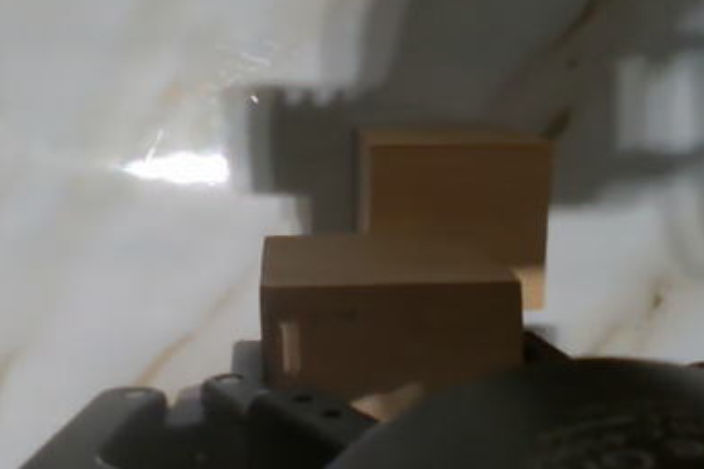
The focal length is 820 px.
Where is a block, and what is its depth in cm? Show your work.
Location: (393, 308)
Endpoints: (263, 324), (522, 324)
Span in the image = 522 - 263 = 259 px
Physical span ≈ 5.0 cm
Distance = focal length * physical span / span in the image = 820 * 5.0 / 259 = 15.8 cm
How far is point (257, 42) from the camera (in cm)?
32.8
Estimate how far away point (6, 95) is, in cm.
33.6
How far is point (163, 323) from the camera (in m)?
0.35
